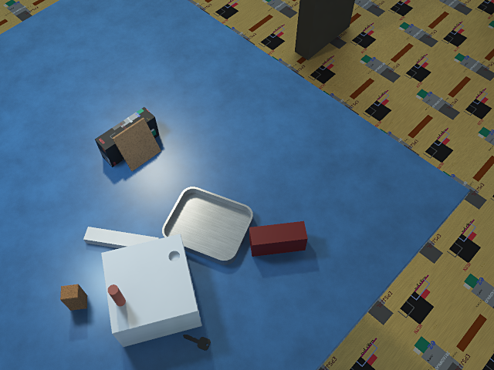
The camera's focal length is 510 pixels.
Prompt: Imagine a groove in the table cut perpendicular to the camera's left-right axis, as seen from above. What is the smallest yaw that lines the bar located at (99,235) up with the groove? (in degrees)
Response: 80

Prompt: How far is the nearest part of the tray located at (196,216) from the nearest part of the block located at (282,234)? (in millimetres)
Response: 7

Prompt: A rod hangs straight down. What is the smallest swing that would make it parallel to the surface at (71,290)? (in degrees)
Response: 90

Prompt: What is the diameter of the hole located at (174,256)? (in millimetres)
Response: 18

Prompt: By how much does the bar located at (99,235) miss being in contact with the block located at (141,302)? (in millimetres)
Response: 11

